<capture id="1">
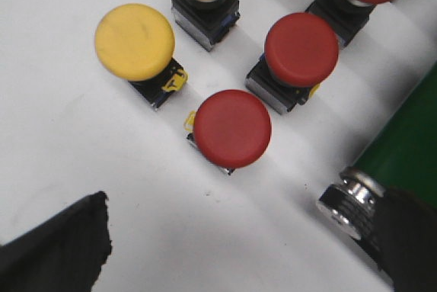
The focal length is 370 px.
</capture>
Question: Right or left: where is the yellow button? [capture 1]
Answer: Left

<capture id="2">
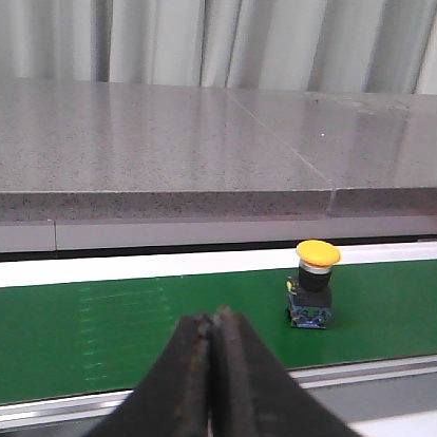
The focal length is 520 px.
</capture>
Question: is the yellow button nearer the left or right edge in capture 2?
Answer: Right

